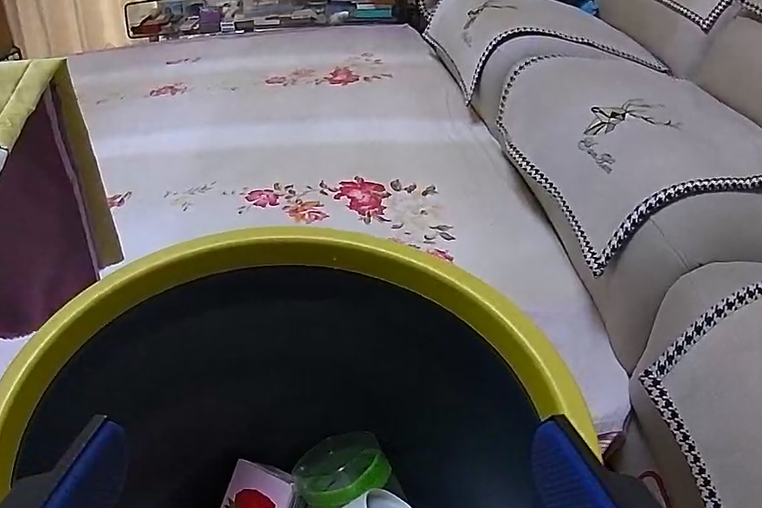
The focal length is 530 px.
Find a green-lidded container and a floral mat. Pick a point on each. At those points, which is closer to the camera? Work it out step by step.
Green-lidded container: pixel (343, 471), depth ~ 30.0 cm
Floral mat: pixel (291, 129), depth ~ 137.9 cm
Comparison: 30.0 < 137.9
Closer: green-lidded container
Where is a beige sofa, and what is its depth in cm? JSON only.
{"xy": [724, 146], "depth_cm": 71.6}
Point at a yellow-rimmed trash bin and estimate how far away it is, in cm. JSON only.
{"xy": [248, 246], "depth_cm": 25.2}
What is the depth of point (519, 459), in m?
0.20
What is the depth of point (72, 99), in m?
0.40
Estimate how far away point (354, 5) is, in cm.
212.0
